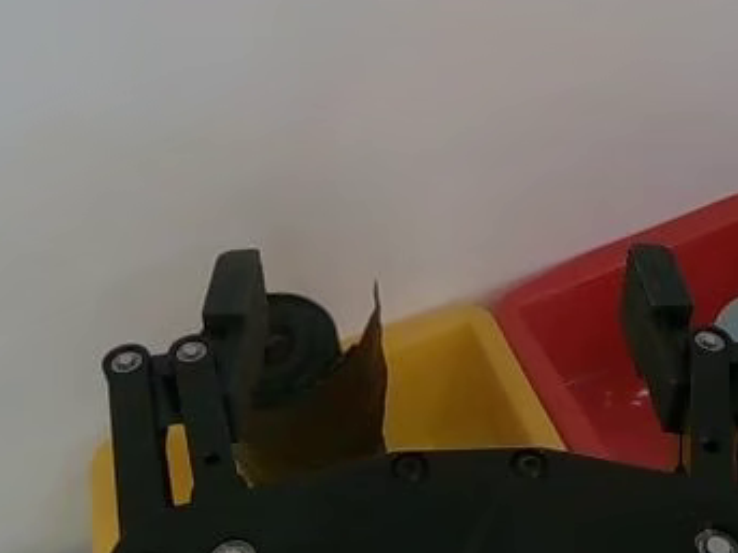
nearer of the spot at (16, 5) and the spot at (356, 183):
the spot at (16, 5)
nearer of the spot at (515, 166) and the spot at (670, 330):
the spot at (670, 330)
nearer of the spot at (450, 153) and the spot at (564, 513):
the spot at (564, 513)
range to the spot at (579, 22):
32.5 cm
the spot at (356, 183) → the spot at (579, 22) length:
11.0 cm
